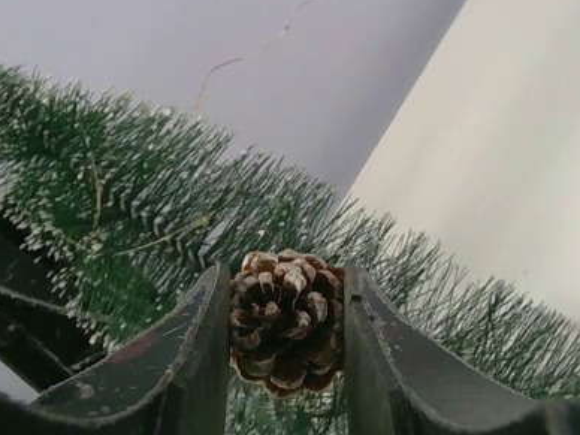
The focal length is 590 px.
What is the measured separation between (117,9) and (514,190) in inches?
17.68

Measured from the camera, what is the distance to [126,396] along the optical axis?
72 millimetres

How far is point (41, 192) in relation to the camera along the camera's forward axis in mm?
195

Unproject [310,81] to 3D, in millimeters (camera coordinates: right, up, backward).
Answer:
(25, 170, -729)

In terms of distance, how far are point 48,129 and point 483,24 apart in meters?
0.57

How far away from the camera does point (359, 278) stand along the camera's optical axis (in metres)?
0.13

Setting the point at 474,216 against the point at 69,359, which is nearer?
the point at 69,359

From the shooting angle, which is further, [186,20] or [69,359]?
[186,20]

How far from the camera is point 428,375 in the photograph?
0.269 ft

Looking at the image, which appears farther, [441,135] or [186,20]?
[186,20]

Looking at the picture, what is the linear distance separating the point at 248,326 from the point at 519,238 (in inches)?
15.01

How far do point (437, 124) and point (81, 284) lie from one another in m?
0.50

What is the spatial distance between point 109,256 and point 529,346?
14.8 centimetres

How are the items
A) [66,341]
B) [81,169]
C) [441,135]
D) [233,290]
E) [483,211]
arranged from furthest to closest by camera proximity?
1. [441,135]
2. [483,211]
3. [66,341]
4. [81,169]
5. [233,290]

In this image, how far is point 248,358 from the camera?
139mm

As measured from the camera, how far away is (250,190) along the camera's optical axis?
0.20 meters

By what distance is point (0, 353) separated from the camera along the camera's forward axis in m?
0.27

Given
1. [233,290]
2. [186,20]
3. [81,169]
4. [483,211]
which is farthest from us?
[186,20]

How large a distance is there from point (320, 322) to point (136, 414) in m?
0.08

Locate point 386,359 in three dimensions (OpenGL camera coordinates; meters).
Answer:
(0.015, -0.021, -0.088)

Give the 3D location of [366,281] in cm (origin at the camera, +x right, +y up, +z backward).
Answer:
(1.7, -1.4, -13.1)

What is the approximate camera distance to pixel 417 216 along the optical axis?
582 millimetres

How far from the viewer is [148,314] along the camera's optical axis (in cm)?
19.9
